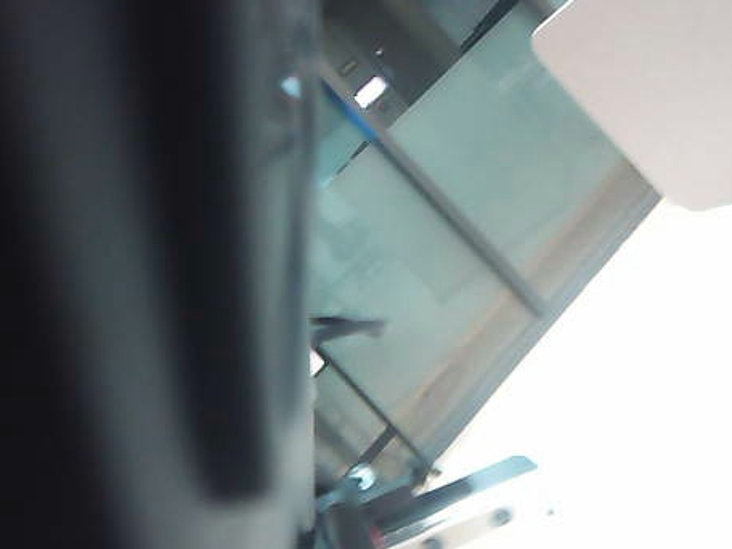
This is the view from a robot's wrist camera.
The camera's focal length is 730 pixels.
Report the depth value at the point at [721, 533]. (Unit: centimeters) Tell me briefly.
54 cm, roughly.

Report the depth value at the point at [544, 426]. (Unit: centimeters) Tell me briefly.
87 cm, roughly.

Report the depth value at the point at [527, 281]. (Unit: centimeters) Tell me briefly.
282 cm, roughly.

